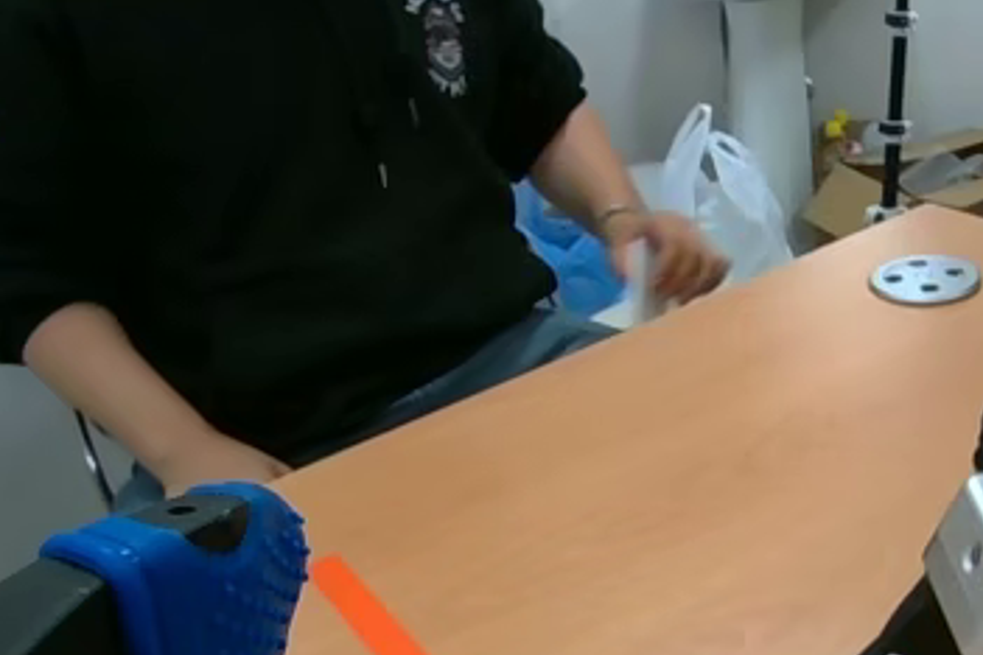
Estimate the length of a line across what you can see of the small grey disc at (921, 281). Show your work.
Physical size ≈ 7.5 cm
Endpoints: (872, 281), (981, 281)
Apparent size = 981 − 872 = 109 px
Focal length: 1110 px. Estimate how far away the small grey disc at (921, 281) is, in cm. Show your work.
Distance from the camera = focal length × physical size ÷ apparent size = 1110 × 7.5 ÷ 109 = 76.4 cm
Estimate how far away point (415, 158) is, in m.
0.91
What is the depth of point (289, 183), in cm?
85.5
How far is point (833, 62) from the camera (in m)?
2.46
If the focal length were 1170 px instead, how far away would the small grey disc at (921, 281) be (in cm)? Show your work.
Distance from the camera = focal length × physical size ÷ apparent size = 1170 × 7.5 ÷ 109 = 80.5 cm
